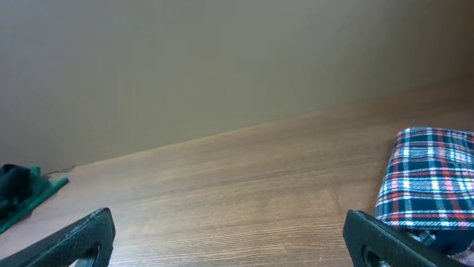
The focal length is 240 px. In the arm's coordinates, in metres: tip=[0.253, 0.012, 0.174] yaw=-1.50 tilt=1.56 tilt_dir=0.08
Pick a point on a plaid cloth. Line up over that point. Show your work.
Plaid cloth: pixel (427, 180)
Spot straight below the gripper: below the picture
Gap right in the picture ≈ 0.187 m
Gap up in the picture ≈ 0.158 m
Picture right, in the arm's axes = (cos(yaw), sin(yaw)) = (cos(-1.50), sin(-1.50)) = (0.071, -0.997)
Picture up, in the arm's axes = (-sin(yaw), cos(yaw)) = (0.997, 0.071)
Move = gap right * picture right + gap up * picture up = 0.187 * (0.071, -0.997) + 0.158 * (0.997, 0.071) = (0.171, -0.175) m
Goal = tip + move = (0.253, 0.012) + (0.171, -0.175) = (0.424, -0.163) m
Length of the move = sqrt(0.171^2 + (-0.175)^2) = 0.245 m
Already lined up (within 0.02 m)? 0.245 >= 0.02, so no
